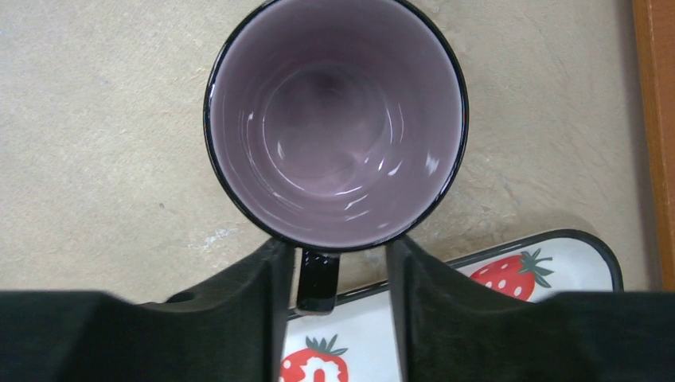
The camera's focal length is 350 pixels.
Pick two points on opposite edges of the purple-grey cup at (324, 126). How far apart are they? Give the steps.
Actual span ≈ 8.4 cm
Edge pixels: (205, 126), (466, 126)
Span in the image = 466 − 205 = 261 px
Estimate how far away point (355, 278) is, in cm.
21.4
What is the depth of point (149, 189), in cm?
19.3
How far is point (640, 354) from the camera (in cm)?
3.1
